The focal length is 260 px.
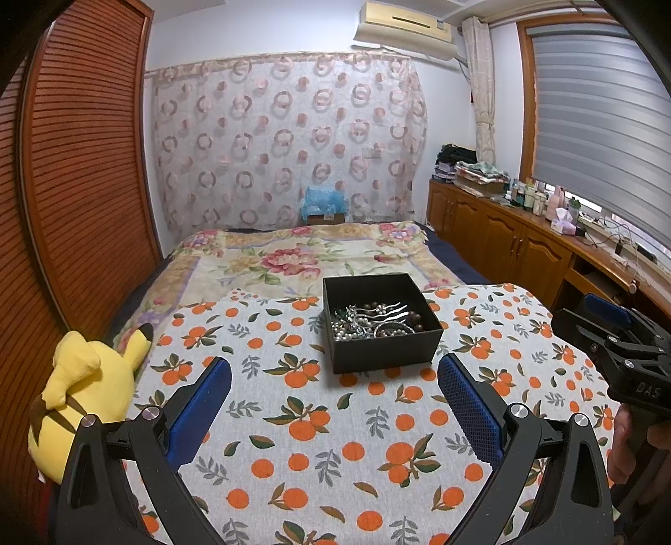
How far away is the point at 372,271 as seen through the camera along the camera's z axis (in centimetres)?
107.9

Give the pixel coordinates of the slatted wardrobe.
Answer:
(76,189)

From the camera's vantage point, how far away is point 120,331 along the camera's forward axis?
0.60 metres

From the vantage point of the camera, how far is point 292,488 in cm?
17.4

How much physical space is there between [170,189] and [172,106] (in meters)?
0.72

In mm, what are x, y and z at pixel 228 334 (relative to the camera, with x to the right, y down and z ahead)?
(-151, 70, 341)

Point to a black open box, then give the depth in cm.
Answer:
[380,348], 27.3 cm

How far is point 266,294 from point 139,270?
2.098ft

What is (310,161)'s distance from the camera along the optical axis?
6.279ft

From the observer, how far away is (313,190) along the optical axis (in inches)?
80.01

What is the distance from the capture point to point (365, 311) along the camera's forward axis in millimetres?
361

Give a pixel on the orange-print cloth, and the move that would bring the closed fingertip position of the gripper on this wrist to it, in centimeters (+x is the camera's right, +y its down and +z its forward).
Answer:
(294,419), offset (-4.2, 10.4, 10.8)

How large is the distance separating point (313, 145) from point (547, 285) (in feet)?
6.25

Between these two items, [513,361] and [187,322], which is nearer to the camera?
[513,361]

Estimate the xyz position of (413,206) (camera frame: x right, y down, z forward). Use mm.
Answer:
(723, -724, 2234)

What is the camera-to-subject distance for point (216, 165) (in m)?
1.75

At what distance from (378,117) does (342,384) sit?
2.13 metres

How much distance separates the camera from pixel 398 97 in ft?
5.52

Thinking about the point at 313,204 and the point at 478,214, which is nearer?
the point at 478,214

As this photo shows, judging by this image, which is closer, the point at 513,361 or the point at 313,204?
the point at 513,361

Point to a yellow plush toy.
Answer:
(84, 398)

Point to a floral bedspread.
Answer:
[302,256]
